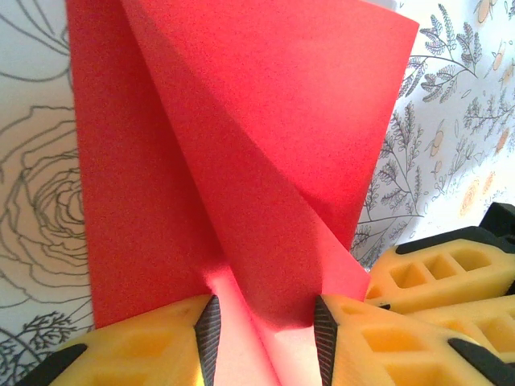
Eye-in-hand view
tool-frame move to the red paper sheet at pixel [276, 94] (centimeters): right: 0.2; up: 6.0; forward: 1.4
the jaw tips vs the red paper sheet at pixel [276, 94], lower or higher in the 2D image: lower
